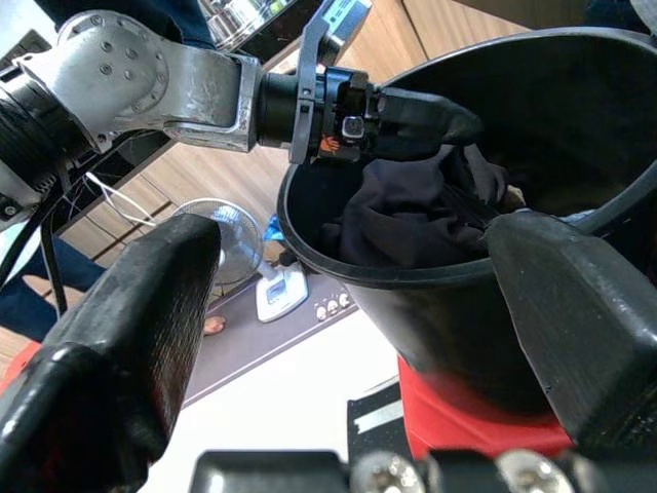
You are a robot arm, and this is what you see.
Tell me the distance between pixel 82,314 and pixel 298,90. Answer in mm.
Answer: around 219 millimetres
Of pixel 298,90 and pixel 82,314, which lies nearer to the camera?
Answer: pixel 82,314
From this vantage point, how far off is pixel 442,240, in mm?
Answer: around 323 millimetres
